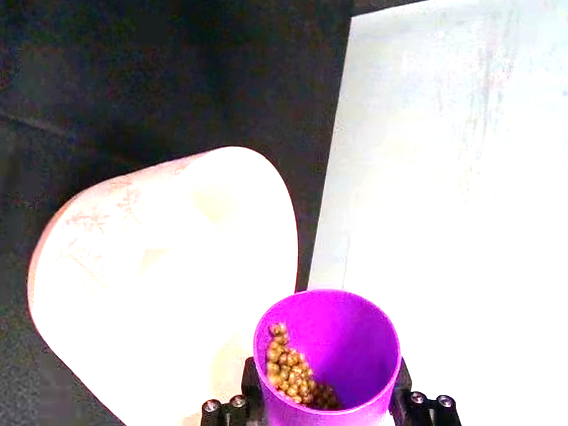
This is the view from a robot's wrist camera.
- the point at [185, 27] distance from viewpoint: 24.8 centimeters
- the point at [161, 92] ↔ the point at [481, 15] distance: 70.1 centimeters
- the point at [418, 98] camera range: 73.6 centimeters
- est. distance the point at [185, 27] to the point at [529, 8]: 69.2 centimeters
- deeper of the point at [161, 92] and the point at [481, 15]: the point at [481, 15]
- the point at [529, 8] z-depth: 67.9 centimeters
